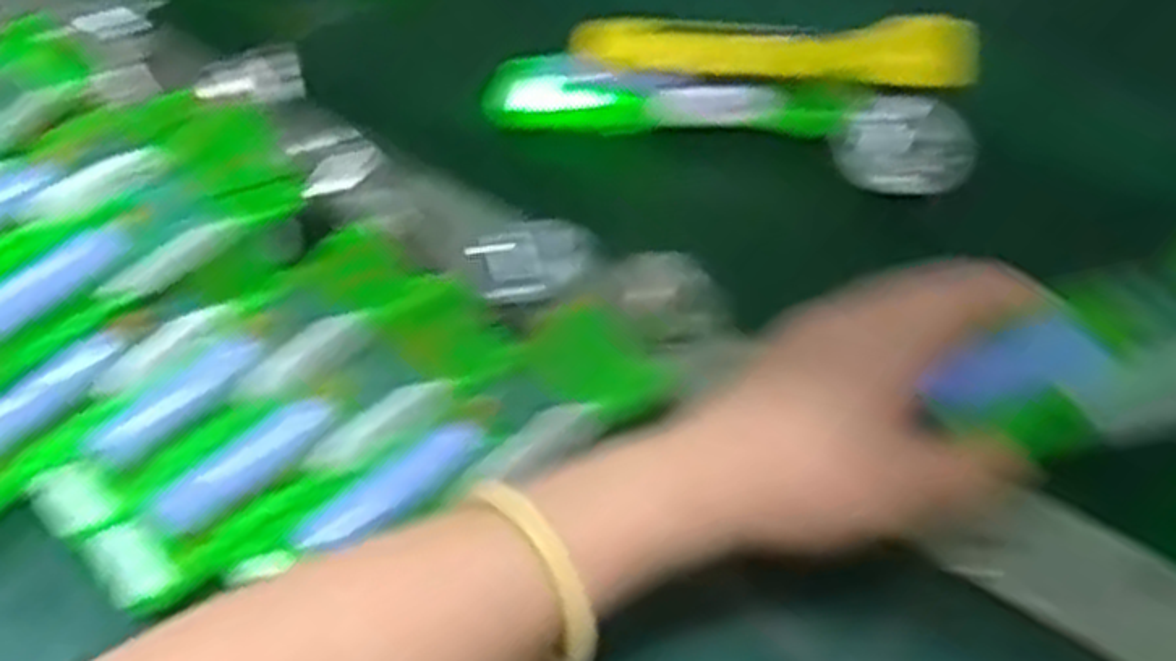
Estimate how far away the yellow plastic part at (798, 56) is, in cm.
58.2
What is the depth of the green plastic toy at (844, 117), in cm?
57.7
